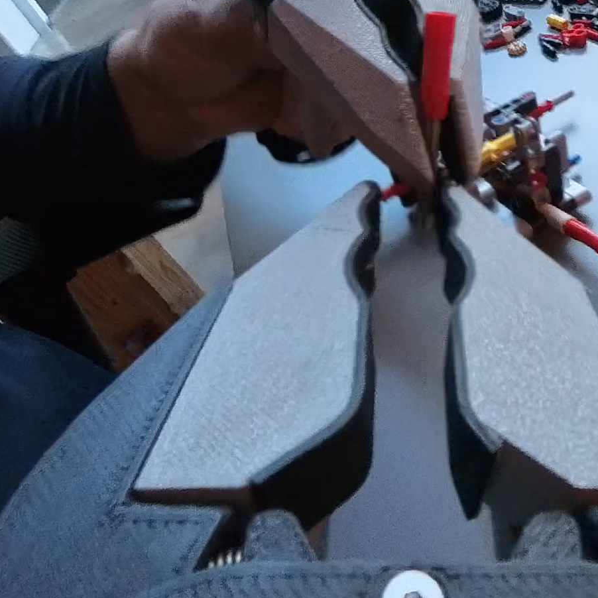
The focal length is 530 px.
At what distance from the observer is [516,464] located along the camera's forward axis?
66 millimetres

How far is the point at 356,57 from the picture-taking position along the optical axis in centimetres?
12.7

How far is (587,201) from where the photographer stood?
0.208m

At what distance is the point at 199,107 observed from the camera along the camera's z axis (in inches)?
10.22

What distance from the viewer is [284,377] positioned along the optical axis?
0.270 ft

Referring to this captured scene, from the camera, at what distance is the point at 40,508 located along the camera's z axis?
0.072 m

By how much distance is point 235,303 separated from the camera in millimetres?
97

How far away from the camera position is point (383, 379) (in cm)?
21.4

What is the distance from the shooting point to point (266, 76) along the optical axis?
22.2 centimetres
